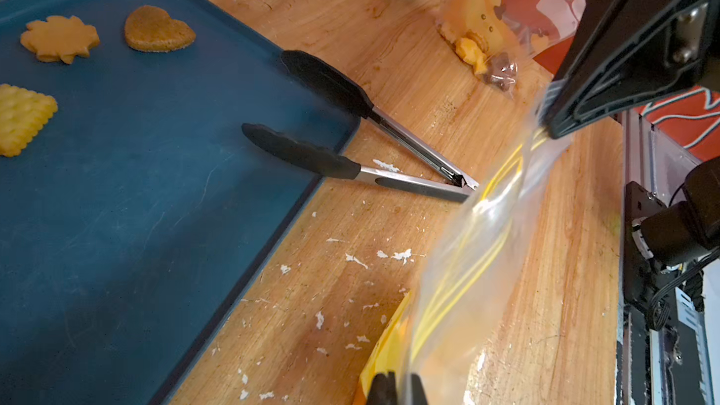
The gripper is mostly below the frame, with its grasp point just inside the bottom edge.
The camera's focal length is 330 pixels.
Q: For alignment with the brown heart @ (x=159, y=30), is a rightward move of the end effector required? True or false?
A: false
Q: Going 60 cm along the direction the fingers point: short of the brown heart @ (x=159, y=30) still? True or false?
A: false
